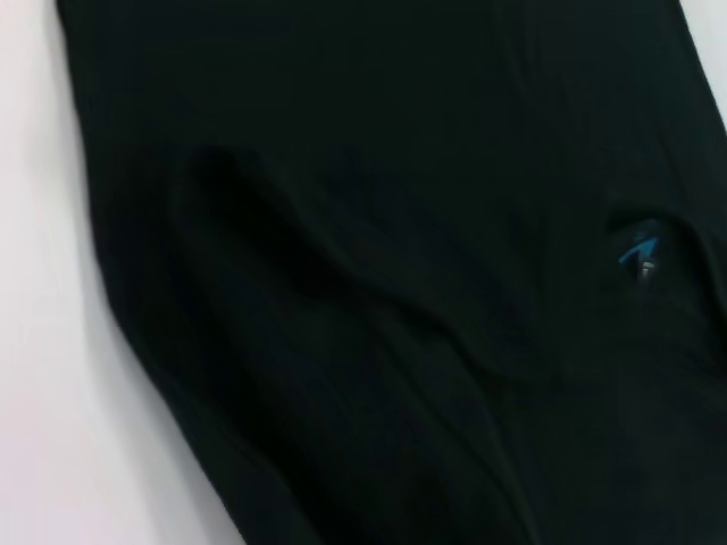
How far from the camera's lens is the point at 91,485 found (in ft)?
0.579

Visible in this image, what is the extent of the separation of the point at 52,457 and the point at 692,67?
546mm

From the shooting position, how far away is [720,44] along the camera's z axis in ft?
2.015

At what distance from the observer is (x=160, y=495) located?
7.33 inches

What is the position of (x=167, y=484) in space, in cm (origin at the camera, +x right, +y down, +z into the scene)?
(-5.1, 5.7, 18.8)

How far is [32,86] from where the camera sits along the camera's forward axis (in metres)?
0.203

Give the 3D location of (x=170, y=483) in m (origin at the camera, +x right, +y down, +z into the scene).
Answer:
(-0.050, 0.056, 0.189)

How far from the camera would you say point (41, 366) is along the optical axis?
180mm

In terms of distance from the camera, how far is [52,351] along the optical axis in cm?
18.2

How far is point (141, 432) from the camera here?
0.189 meters

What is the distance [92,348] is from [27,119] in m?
0.069

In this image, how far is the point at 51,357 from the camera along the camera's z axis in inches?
7.15

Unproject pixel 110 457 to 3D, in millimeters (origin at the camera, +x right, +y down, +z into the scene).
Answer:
(-64, 47, 182)

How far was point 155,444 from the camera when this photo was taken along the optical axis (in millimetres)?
190

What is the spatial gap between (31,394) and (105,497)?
0.032m

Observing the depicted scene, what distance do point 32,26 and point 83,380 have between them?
10.8 cm

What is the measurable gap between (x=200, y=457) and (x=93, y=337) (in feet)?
0.146
